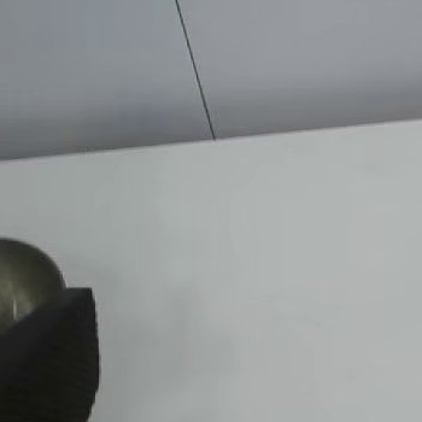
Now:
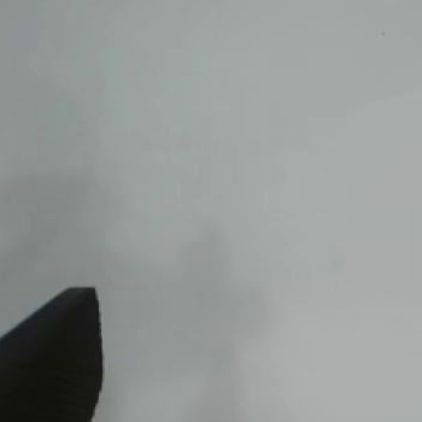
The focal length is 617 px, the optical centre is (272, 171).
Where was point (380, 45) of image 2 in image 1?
out of view
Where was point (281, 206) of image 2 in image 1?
[346, 410]
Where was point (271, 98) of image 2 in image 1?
[336, 299]
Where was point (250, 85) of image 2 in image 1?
[317, 284]
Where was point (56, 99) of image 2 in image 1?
[151, 288]
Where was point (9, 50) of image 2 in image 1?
[112, 238]
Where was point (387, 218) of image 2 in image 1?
out of view
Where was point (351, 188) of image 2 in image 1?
[408, 396]
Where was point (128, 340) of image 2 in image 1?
out of view
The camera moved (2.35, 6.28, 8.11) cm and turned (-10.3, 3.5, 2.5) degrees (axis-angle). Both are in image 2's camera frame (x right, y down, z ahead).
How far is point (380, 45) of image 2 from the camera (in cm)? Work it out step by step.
Same point in image 1: out of view, so can't triangulate
Estimated depth ≈ 46.3 cm
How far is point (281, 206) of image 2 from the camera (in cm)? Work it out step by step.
Same point in image 1: (346, 410)
Lens distortion: small
Corrected for the turn = (346, 410) rotated by (10.3, -3.5, -2.5) degrees = (313, 286)
Parallax in y = 286 − 206 = 80 px
Pixels from centre = 286 − 171 = 115 px
Depth = (focal length × move down − pixels from centre × move ahead) / parallax = (617 × 6.28 − 115 × 8.11) / 80 = (3874.76 − 932.65) / 80 = 2942.11 / 80 = 36.8 cm
